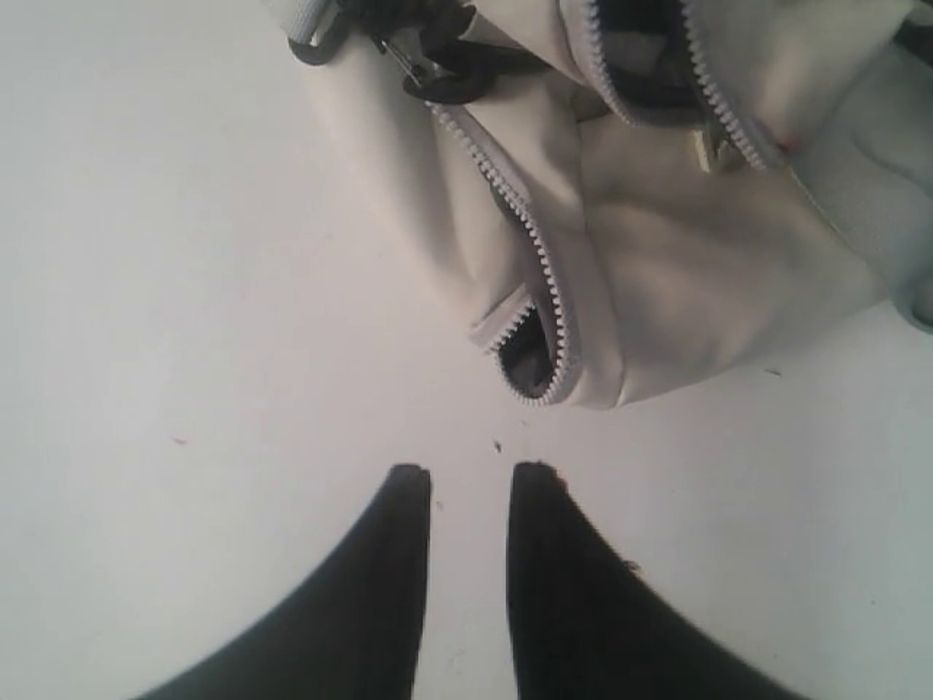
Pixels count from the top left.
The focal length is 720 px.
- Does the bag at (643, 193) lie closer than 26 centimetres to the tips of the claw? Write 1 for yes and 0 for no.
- 1
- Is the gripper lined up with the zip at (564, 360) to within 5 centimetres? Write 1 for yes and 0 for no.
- 1
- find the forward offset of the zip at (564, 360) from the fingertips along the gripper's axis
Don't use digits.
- eleven centimetres
